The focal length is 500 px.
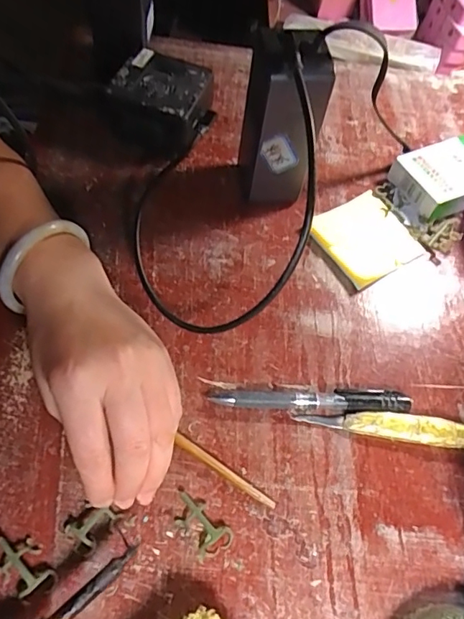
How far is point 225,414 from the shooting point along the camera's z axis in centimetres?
34.0

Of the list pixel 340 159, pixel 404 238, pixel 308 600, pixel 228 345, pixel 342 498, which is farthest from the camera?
pixel 340 159

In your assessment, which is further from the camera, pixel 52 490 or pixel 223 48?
pixel 223 48

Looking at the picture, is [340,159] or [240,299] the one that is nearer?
[240,299]

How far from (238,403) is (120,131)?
0.920 feet

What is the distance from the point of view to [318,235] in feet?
1.370

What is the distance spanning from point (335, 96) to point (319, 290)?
250 millimetres

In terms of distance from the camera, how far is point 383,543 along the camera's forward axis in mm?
306

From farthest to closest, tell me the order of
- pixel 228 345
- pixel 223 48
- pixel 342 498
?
pixel 223 48
pixel 228 345
pixel 342 498

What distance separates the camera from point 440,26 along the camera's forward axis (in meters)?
0.584

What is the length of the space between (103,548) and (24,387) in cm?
11.7

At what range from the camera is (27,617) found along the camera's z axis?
27.0cm

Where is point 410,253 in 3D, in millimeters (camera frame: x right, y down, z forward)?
(151, -47, 421)

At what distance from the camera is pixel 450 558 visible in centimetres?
30.5

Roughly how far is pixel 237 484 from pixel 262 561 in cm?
4.6

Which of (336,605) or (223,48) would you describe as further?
(223,48)

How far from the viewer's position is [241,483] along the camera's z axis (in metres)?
0.314

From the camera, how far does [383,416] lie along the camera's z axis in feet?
1.115

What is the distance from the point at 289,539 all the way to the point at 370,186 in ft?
1.028

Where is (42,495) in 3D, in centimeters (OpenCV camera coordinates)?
(-11.6, 11.3, 30.3)

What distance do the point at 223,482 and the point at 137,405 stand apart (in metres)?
0.087

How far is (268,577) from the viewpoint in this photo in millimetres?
291

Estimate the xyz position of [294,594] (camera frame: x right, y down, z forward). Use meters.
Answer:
(0.036, 0.165, 0.288)
